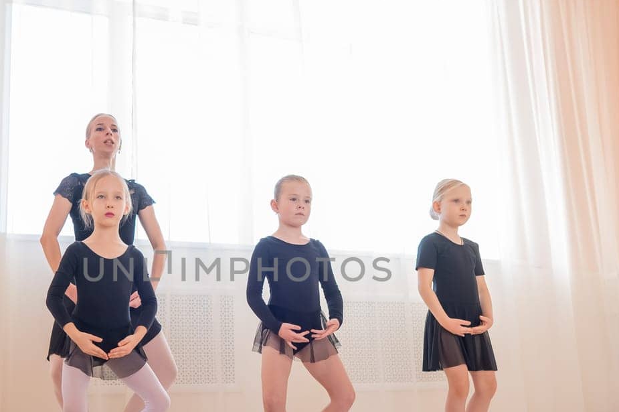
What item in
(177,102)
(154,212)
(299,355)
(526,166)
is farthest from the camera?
(526,166)

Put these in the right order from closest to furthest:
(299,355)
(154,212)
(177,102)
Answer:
(299,355) < (154,212) < (177,102)

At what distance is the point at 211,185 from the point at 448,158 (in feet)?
4.95

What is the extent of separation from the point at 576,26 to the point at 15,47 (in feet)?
11.9

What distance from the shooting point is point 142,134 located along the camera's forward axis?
135 inches

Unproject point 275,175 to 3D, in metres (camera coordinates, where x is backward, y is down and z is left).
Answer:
(-3.73, -0.15, 0.18)

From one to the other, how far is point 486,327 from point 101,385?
63.7 inches

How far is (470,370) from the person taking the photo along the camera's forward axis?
104 inches

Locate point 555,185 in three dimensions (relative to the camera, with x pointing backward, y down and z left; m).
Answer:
(-4.61, -0.11, -1.50)

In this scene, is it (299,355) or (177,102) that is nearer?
(299,355)

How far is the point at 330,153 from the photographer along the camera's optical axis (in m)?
3.92

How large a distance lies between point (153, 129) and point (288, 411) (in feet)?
4.98

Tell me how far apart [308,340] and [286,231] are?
41 centimetres

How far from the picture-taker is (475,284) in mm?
2768

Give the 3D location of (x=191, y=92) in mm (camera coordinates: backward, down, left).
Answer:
(-3620, -571, 600)

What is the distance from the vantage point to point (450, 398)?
2.59 meters

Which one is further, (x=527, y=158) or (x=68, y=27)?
(x=527, y=158)

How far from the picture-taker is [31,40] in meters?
3.34

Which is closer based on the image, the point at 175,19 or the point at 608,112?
the point at 175,19

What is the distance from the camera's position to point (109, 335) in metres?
2.01

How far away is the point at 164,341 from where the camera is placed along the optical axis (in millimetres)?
2526

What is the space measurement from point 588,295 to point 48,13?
11.3 ft

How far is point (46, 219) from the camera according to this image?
2.74 m
